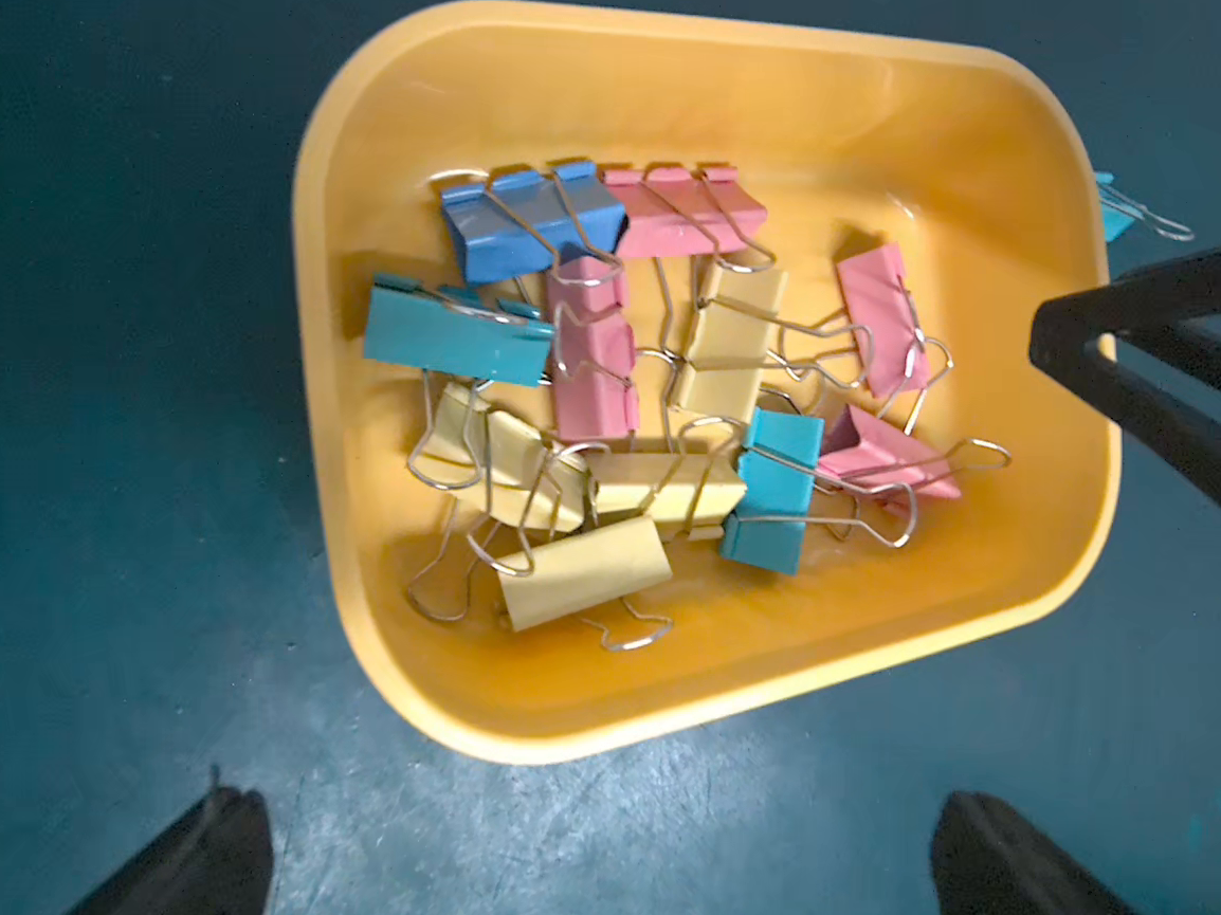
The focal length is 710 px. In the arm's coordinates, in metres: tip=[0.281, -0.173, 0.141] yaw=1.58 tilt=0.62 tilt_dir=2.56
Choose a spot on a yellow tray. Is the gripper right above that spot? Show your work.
Yellow tray: pixel (885, 136)
Going straight down, the gripper lands at: (464, 647)
Gap right in the image ≈ 0.138 m
Gap up in the image ≈ 0.148 m
Image right, in the arm's axes = (cos(yaw), sin(yaw)) = (cos(1.58), sin(1.58)) = (-0.009, 1.000)
Image up, in the arm's axes = (-sin(yaw), cos(yaw)) = (-1.000, -0.009)
Move = gap right * image right + gap up * image up = 0.138 * (-0.009, 1.000) + 0.148 * (-1.000, -0.009) = (-0.149, 0.137) m
New position = tip + move = (0.281, -0.173) + (-0.149, 0.137) = (0.132, -0.036) m
Distance to move = sqrt((-0.149)^2 + 0.137^2) = 0.202 m
Lined up (within 0.02 m)? 0.202 >= 0.02, so no
